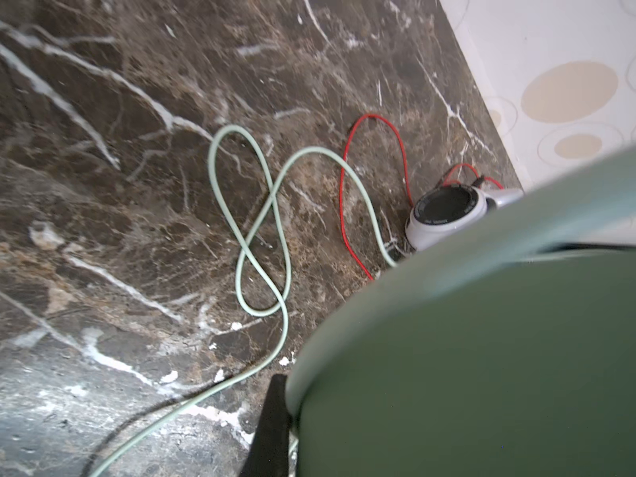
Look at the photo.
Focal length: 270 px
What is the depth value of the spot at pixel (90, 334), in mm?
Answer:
159
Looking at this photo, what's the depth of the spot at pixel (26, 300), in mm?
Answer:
139
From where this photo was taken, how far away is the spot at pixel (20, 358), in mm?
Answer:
139
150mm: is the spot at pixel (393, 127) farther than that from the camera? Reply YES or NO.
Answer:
YES
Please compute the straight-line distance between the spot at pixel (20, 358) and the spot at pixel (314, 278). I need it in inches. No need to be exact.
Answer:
8
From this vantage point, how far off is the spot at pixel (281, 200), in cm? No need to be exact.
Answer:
24
